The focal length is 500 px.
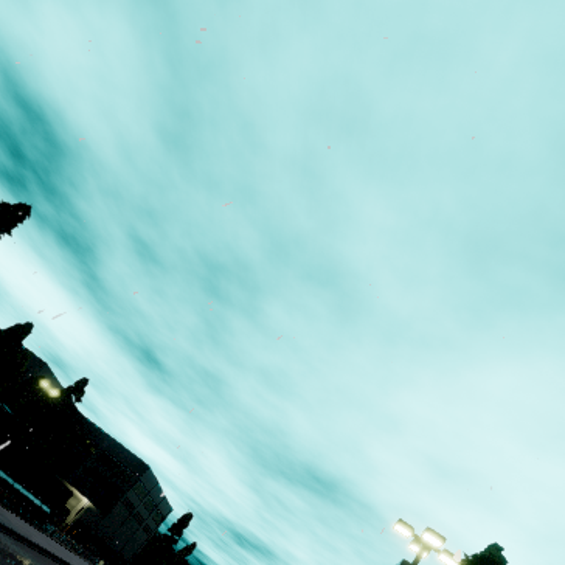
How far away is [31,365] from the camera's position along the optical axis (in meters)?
67.2

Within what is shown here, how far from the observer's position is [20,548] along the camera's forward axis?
23.9m

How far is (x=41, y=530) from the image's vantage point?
3948cm

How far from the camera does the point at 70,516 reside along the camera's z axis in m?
60.5

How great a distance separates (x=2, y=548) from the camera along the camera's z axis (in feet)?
65.0

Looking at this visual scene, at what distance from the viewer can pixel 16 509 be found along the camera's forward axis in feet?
120

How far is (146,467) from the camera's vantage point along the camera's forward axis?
73387 millimetres
